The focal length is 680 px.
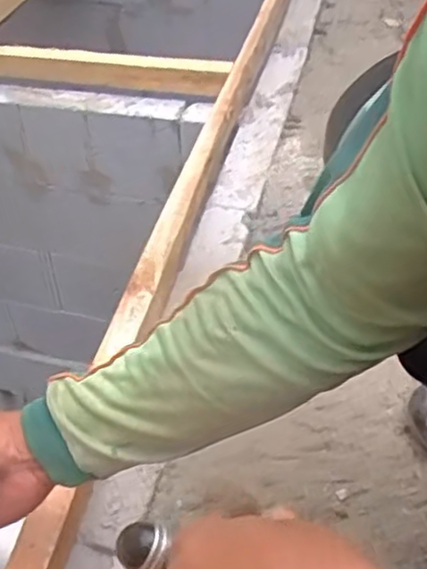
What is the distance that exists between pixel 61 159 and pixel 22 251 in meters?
0.315

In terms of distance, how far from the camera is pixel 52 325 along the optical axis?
5.491 feet

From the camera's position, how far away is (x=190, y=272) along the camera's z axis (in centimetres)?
94.0

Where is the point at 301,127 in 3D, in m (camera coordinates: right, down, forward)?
(0.151, -0.279, 1.216)

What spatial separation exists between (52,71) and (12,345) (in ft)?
2.602

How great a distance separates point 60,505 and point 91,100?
0.861 metres

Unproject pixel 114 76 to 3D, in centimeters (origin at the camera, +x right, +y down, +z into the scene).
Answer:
(-19.3, -40.7, 129.6)

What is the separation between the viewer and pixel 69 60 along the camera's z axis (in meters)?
1.279

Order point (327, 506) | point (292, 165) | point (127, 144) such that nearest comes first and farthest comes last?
point (327, 506), point (292, 165), point (127, 144)

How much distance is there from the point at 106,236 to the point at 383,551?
0.928 metres

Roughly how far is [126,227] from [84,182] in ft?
0.465

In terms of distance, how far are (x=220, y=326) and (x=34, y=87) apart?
103.2cm

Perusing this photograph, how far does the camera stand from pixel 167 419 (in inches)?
19.39

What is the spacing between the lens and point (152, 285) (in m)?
0.834

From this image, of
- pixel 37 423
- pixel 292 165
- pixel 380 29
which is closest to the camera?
pixel 37 423

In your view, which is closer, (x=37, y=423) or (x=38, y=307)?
(x=37, y=423)

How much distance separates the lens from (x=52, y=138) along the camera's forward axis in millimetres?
1258

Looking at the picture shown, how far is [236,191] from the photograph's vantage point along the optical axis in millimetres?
1074

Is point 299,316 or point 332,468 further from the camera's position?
point 332,468

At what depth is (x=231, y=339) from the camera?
0.463 metres

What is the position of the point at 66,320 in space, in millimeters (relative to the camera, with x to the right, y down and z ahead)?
(-360, 86, 1640)

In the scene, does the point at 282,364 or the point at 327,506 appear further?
the point at 327,506

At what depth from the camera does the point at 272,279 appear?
457 millimetres
